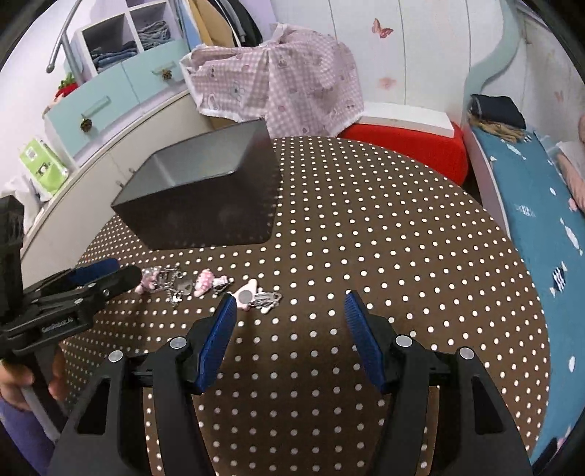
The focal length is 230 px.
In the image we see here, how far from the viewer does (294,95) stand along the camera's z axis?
0.69 meters

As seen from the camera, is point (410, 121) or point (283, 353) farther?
point (410, 121)

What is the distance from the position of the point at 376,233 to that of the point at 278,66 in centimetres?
74.2

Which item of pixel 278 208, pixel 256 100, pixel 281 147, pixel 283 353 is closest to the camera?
pixel 283 353

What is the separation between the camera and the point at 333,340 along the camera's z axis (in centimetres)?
12.3

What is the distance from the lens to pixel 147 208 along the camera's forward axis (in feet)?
0.52

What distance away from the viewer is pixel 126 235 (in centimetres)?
24.7

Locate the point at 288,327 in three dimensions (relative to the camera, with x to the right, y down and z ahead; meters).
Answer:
(0.000, 0.051, 0.134)

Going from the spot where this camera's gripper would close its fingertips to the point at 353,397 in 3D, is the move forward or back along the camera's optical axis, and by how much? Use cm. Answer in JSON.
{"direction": "back", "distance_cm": 3.0}

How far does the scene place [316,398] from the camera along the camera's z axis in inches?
4.06

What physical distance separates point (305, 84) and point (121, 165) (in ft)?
2.52

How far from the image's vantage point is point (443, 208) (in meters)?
0.16

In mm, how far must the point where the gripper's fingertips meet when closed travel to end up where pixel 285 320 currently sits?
14

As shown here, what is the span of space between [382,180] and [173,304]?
0.22 meters

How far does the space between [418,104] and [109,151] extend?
5.237ft

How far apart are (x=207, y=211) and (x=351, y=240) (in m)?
0.11

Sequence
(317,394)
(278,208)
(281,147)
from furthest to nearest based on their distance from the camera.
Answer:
(281,147) > (278,208) > (317,394)

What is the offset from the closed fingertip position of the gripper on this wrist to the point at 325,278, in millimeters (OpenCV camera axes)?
(24, -14, 21)

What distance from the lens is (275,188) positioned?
206 millimetres

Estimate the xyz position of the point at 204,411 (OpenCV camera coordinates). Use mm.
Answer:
(-53, 105, 107)

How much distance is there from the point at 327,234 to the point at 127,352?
0.20 meters

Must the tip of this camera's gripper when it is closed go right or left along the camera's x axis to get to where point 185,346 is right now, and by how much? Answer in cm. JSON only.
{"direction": "left", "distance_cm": 3.9}

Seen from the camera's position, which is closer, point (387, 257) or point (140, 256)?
point (387, 257)

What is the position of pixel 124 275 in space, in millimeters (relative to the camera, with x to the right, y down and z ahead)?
(-131, 25, 145)

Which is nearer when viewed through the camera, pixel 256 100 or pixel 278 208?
pixel 278 208

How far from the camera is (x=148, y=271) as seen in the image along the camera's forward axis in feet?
0.59

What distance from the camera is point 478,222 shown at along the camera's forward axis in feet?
0.47
